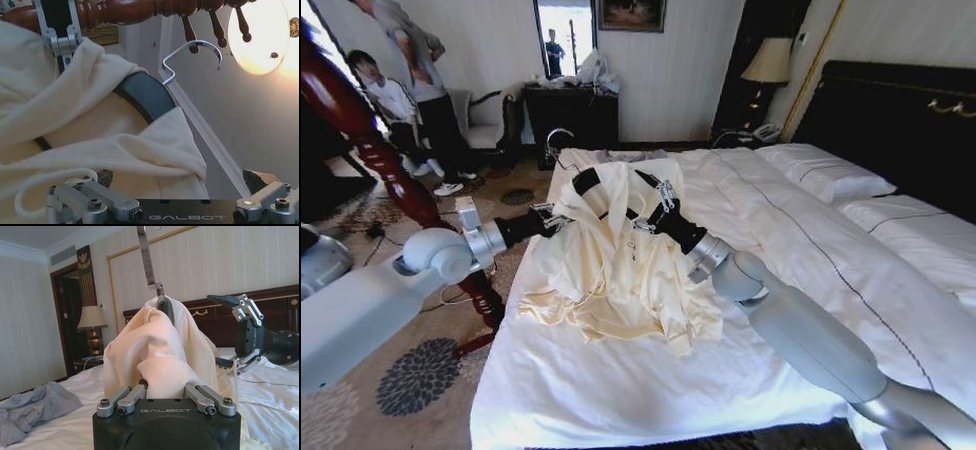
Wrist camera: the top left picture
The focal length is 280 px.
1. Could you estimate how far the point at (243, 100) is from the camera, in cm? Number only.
267.3
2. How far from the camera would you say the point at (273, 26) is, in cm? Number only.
169.1
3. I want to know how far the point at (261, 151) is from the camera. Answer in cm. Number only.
259.3
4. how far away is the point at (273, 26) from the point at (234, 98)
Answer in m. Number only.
1.197
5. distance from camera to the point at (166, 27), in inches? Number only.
151.3
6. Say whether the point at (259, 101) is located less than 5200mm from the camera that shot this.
yes
